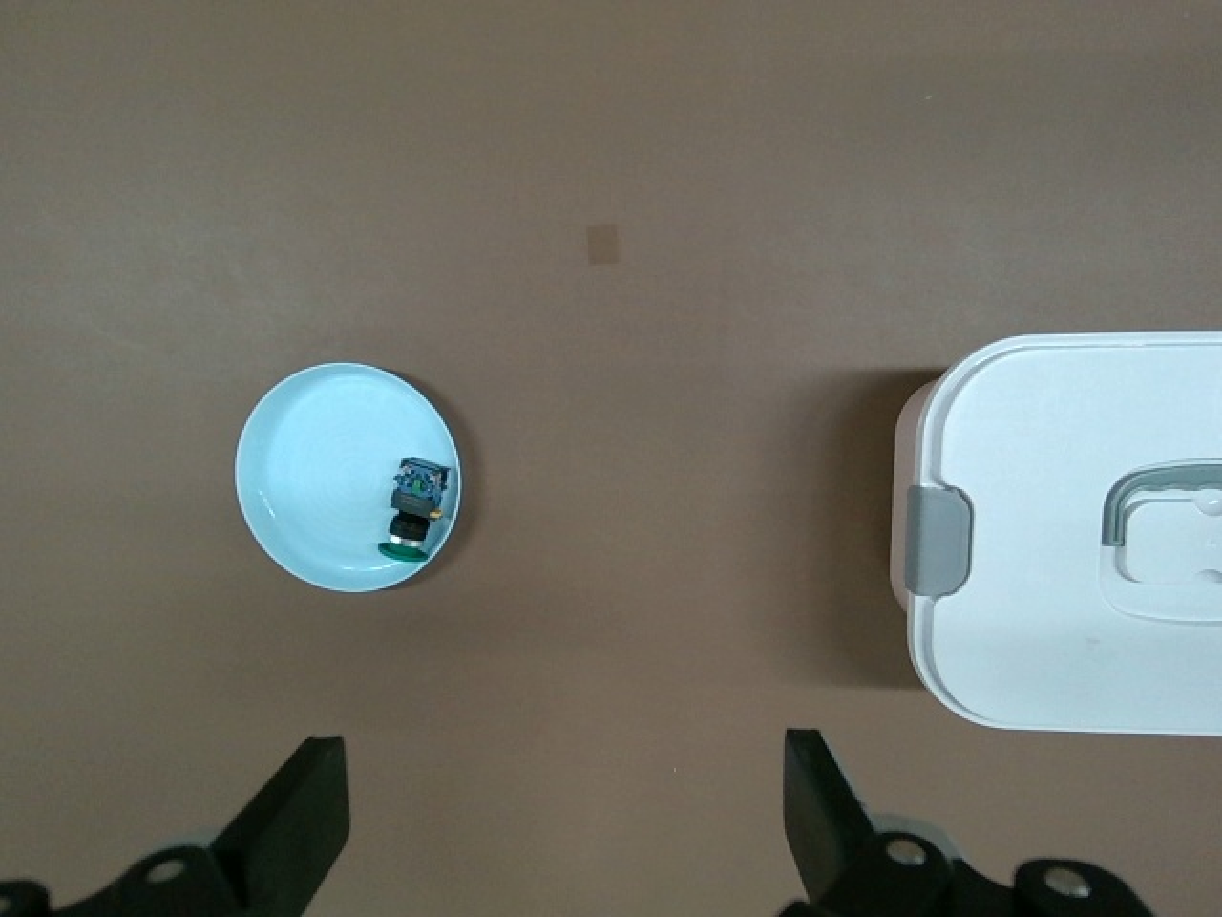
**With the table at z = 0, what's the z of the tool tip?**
433 mm

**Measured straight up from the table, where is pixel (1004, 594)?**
155 mm

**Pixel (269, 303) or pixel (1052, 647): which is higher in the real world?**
pixel (1052, 647)

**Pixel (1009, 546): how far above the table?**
155 mm

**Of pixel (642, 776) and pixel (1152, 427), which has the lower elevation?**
pixel (642, 776)

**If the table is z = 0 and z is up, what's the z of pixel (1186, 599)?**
150 mm

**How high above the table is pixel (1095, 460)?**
154 mm

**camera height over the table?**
587 mm

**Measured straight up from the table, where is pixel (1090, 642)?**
154 mm

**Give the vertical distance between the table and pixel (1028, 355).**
154 mm

